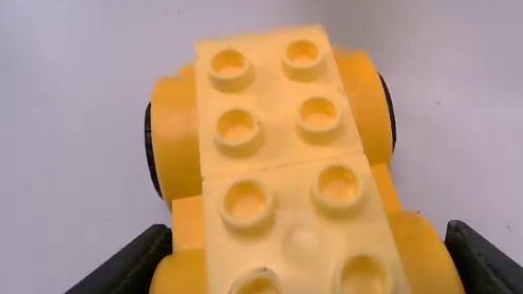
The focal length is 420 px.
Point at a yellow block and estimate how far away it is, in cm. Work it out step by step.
Pixel: (274, 106)
Edges: (198, 111), (342, 88)
Apparent size = sqrt((342 - 198)**2 + (111 - 88)**2) = 146 px
True size ~ 3.2 cm
Distance = focal length * true size / apparent size = 420 * 3.2 / 146 = 9.2 cm
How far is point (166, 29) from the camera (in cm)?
17.0
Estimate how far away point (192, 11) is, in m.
0.178
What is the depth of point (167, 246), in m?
0.090
